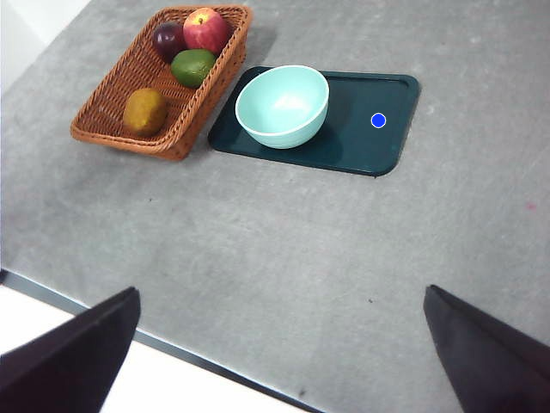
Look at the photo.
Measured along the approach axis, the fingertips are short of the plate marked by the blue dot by 399 mm.
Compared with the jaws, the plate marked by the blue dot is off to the right.
